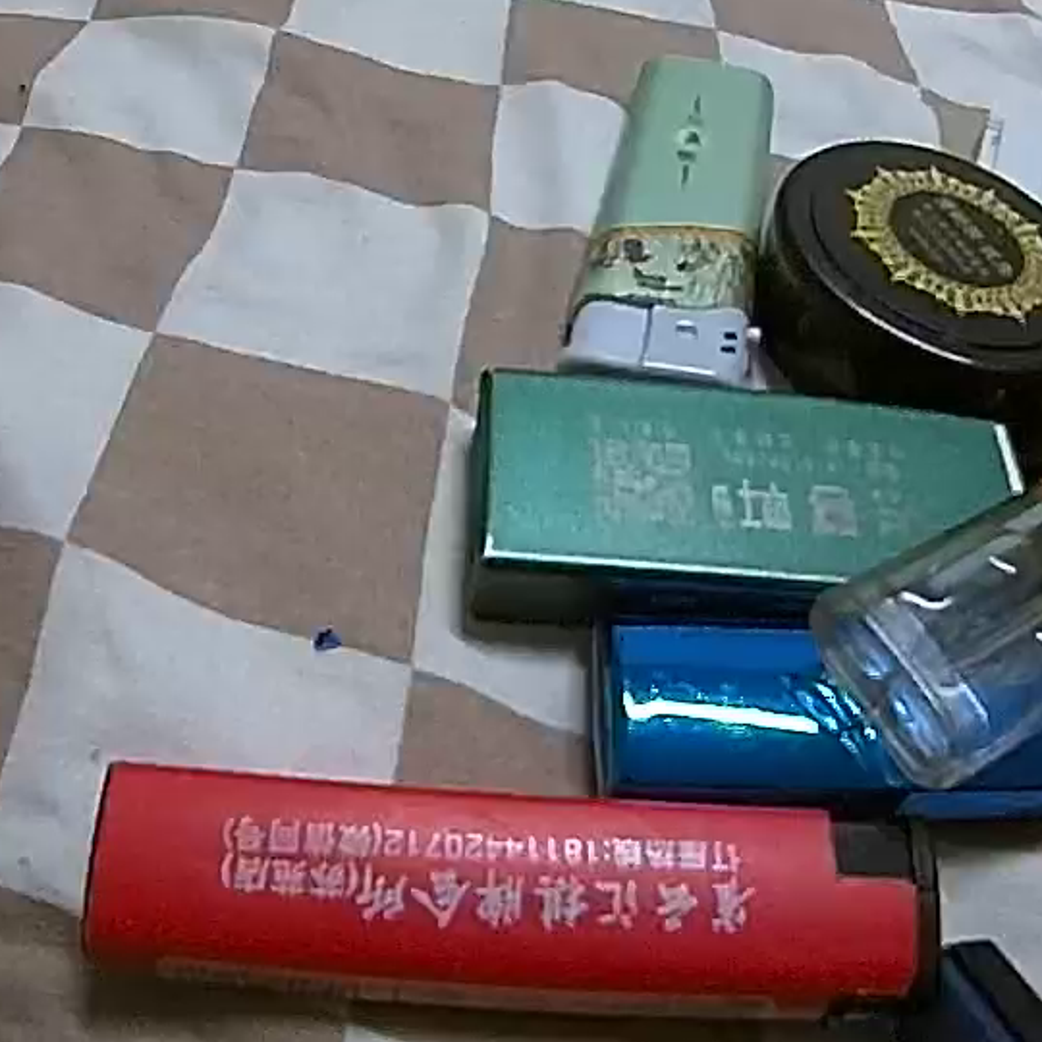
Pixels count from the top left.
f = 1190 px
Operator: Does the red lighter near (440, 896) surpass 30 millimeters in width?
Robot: No.
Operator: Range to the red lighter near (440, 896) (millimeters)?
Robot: 97 millimeters.
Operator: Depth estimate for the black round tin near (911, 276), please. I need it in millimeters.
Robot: 135 millimeters.
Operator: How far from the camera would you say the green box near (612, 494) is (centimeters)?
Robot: 12.4 centimeters.
